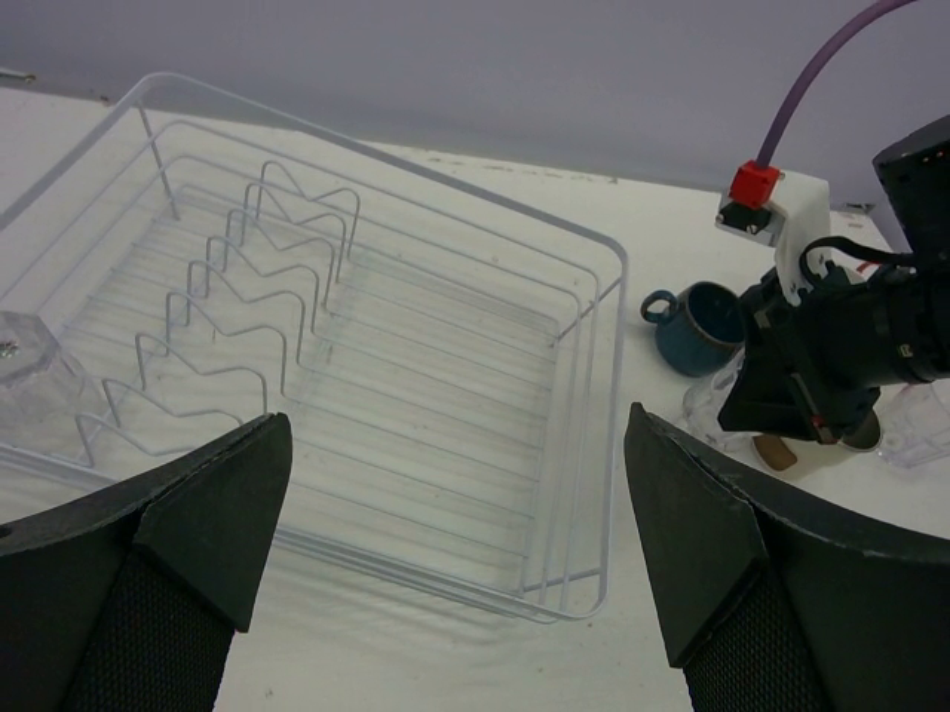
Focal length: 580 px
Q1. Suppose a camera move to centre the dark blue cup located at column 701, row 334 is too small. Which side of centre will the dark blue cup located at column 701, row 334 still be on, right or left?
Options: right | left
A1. right

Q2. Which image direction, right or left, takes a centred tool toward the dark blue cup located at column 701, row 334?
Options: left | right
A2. right

